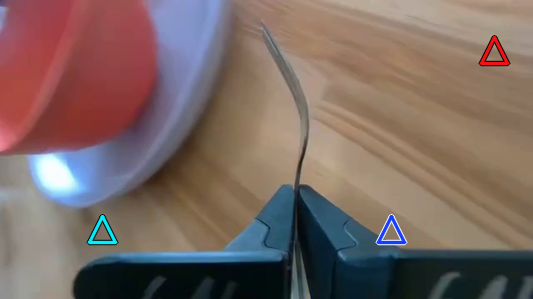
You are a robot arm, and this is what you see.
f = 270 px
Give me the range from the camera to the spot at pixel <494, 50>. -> approximately 11.0cm
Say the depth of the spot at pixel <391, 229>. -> approximately 11.7cm
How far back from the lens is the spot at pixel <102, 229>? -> approximately 23.2cm
